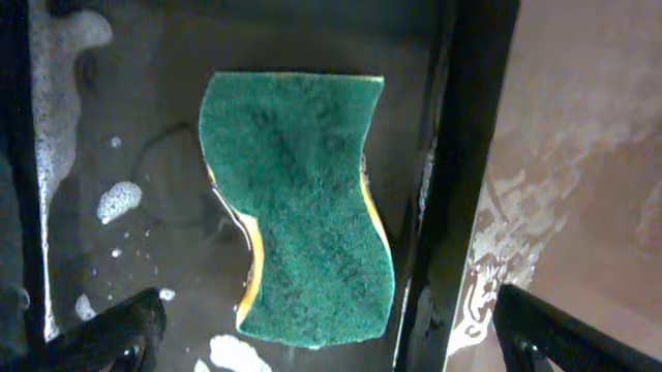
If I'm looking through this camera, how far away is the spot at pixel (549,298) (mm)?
About 198 mm
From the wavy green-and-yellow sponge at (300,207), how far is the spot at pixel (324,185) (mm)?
About 13 mm
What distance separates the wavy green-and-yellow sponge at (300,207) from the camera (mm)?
About 134 mm
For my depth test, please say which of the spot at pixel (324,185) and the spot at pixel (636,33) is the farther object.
The spot at pixel (636,33)
